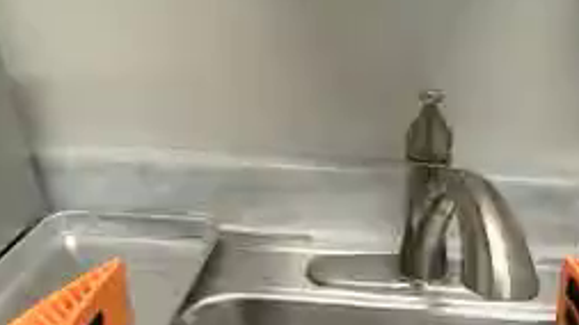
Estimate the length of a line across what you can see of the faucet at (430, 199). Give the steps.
True span: about 21.9 cm
Edges: (424, 282), (439, 92)
Span in pixels = sqrt((439 - 424)^2 + (282 - 92)^2) = 191 px
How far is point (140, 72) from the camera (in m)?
0.664
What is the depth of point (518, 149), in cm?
66.0
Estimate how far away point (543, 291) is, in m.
0.596
